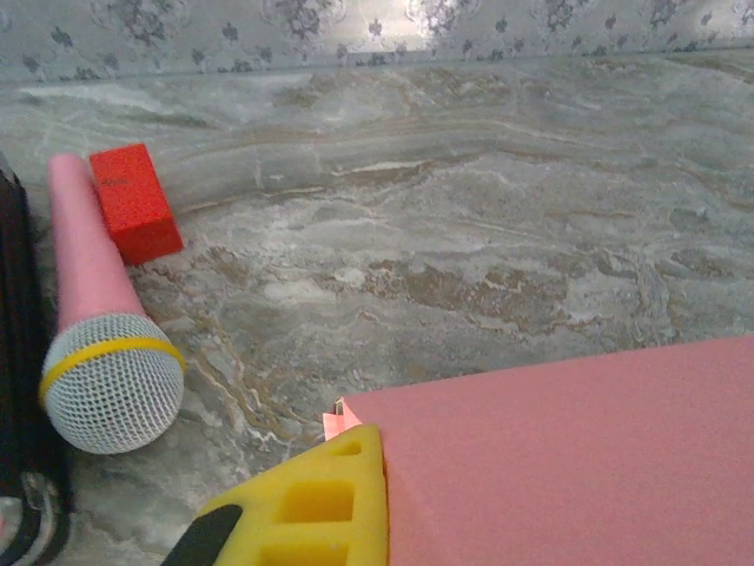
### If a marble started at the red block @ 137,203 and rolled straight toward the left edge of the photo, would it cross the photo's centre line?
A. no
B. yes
A

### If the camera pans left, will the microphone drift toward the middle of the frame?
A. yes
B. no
A

